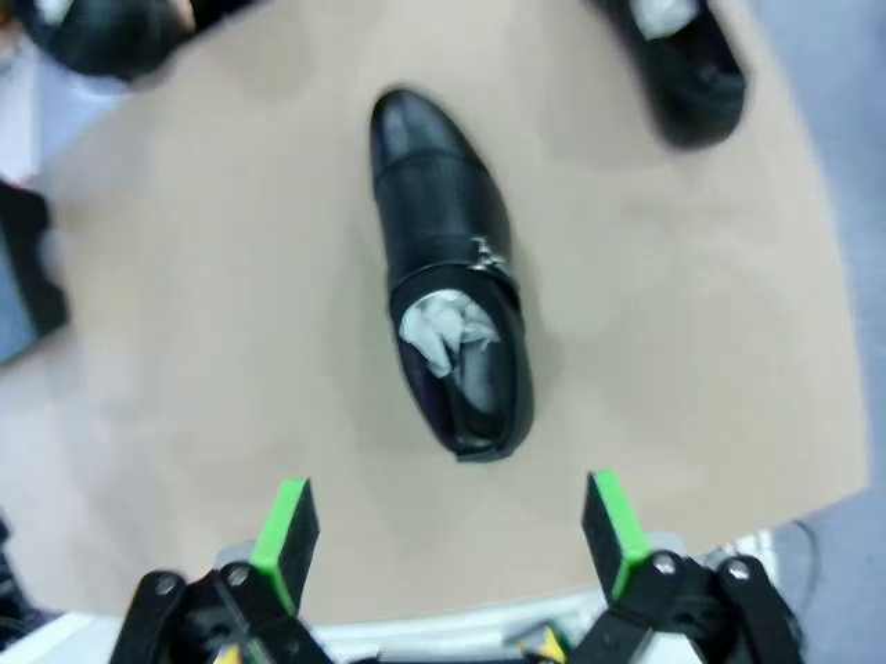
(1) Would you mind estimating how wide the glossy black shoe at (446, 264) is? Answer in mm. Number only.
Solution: 75
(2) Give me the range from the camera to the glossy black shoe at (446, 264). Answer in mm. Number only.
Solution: 288
